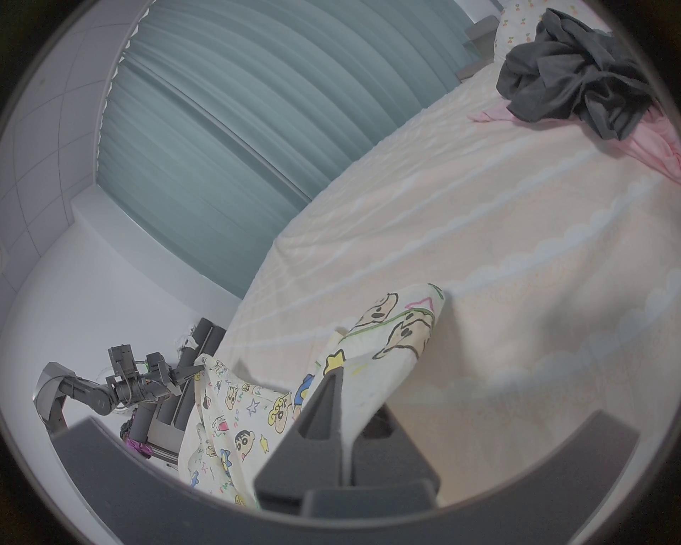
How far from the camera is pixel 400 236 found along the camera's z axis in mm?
230

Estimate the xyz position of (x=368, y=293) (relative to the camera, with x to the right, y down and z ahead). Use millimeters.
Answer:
(33, 25, 213)

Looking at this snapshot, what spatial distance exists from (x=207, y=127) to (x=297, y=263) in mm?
1350

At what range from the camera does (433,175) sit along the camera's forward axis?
0.812ft

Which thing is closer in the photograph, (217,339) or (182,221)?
(182,221)

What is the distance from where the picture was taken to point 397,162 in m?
0.404

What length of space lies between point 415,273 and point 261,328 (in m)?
0.390

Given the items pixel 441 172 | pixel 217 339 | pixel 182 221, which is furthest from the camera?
pixel 217 339

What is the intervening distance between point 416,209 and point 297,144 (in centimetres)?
114.3

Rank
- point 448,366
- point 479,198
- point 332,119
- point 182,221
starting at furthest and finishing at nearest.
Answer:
1. point 182,221
2. point 332,119
3. point 479,198
4. point 448,366

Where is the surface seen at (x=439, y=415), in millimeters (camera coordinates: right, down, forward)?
(59, 85, 84)

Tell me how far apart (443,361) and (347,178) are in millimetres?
793

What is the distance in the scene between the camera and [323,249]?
41.1 cm

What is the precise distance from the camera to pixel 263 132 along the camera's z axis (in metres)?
0.961

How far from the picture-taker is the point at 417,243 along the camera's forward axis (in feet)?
0.652

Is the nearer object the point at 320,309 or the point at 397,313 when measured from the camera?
the point at 397,313

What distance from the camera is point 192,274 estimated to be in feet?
5.894

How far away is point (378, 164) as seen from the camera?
525mm

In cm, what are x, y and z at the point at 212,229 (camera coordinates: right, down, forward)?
(-120.9, -40.7, 150.6)

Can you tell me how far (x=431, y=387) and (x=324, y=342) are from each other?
5.71 inches

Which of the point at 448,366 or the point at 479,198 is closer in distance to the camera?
the point at 448,366

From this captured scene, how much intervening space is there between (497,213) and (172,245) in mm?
2509

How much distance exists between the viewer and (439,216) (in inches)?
7.62
